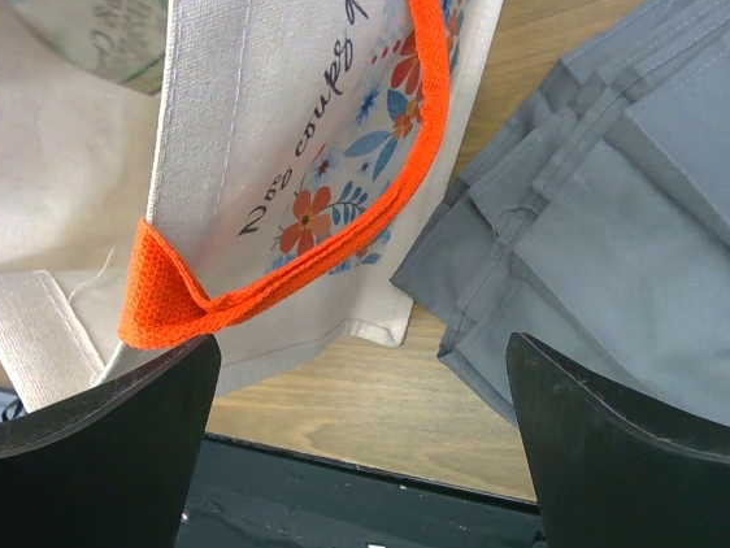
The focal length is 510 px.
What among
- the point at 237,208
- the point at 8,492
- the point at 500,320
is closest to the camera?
the point at 8,492

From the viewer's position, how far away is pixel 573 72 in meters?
0.287

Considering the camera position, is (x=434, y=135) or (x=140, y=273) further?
(x=434, y=135)

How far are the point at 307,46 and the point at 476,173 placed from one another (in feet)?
0.609

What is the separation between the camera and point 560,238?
0.915 ft

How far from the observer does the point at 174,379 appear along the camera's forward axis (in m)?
0.119

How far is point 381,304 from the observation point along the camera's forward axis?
37.3 cm

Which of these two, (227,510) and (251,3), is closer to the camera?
(251,3)

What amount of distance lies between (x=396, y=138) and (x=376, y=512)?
0.275m

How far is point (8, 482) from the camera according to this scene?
2.63 inches

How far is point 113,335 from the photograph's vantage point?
0.206 m

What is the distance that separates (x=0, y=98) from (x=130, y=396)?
0.212m

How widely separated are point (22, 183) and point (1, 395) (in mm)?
565

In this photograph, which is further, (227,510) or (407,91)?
(227,510)

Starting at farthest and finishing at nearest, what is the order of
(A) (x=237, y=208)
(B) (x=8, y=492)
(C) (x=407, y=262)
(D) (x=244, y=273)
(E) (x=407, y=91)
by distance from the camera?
(C) (x=407, y=262) → (E) (x=407, y=91) → (D) (x=244, y=273) → (A) (x=237, y=208) → (B) (x=8, y=492)

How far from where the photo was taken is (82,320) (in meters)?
0.205

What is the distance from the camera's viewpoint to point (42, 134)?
250 millimetres

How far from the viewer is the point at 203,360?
14.0 centimetres

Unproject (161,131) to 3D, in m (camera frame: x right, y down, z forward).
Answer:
(-0.055, -0.039, 0.140)

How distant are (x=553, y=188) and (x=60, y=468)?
0.884 ft

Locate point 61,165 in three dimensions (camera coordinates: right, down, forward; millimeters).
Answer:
(-152, -54, 258)

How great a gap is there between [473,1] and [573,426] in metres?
0.322

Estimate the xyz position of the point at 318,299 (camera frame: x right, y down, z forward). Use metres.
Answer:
(-0.027, 0.015, 0.303)
